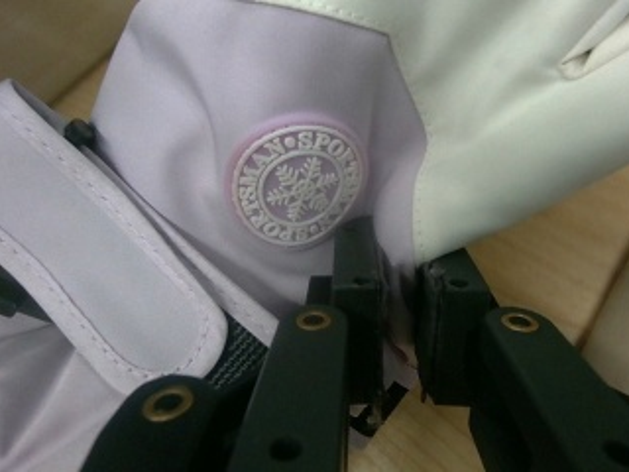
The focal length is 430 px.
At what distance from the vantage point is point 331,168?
0.257 feet

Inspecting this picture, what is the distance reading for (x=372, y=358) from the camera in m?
0.076

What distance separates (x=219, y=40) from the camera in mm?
72

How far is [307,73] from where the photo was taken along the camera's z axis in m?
0.071

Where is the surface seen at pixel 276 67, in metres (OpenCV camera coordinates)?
(-0.006, -0.028, 0.071)

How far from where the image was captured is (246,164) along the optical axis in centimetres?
7.4

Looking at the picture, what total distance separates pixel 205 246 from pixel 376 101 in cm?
4.1

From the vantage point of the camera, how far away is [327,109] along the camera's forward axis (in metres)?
0.073

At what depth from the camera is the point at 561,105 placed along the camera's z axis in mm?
68

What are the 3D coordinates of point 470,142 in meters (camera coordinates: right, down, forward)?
(0.028, -0.017, 0.074)

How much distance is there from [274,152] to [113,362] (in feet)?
0.155

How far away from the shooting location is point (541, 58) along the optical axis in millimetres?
68

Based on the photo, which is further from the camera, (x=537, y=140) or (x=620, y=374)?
(x=620, y=374)

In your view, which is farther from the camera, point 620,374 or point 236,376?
point 620,374

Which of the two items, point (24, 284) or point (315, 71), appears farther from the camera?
point (24, 284)

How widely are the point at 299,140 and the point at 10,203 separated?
0.220ft

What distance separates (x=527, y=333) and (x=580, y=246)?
4.02 inches

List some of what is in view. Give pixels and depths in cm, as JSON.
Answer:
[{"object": "round snowflake badge", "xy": [301, 181], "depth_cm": 7.8}]
